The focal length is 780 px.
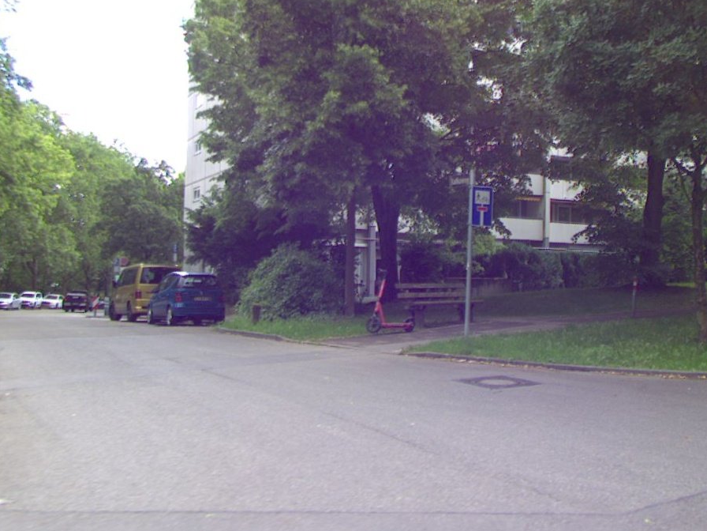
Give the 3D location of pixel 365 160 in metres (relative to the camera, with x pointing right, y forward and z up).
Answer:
(0.26, 16.87, 2.19)

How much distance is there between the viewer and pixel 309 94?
17.4 m

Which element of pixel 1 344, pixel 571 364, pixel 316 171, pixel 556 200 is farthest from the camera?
pixel 556 200

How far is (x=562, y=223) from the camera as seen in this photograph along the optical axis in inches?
1927

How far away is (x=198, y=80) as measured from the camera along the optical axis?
2679cm

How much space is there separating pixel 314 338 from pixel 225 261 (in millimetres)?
19495

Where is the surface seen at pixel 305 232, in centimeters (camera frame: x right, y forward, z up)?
(-182, 2962, 121)

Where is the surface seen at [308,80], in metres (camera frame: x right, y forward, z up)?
(-1.02, 17.67, 4.05)

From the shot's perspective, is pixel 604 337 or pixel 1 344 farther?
pixel 1 344

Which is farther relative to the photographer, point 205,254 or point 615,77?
point 205,254

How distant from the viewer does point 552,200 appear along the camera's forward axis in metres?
47.0

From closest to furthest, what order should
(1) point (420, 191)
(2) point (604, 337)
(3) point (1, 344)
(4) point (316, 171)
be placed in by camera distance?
(2) point (604, 337)
(3) point (1, 344)
(4) point (316, 171)
(1) point (420, 191)

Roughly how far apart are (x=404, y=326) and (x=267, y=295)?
6295 millimetres

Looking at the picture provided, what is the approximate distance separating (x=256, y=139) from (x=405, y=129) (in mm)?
3999

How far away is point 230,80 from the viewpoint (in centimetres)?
2149

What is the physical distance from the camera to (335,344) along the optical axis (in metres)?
13.9

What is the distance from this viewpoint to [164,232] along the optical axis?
6787cm

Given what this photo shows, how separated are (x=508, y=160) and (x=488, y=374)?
17.3 meters

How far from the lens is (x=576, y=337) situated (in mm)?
13354

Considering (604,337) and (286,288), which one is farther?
(286,288)

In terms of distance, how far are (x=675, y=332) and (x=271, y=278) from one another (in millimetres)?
10853

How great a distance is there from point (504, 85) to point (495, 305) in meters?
7.00

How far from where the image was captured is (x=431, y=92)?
2218cm
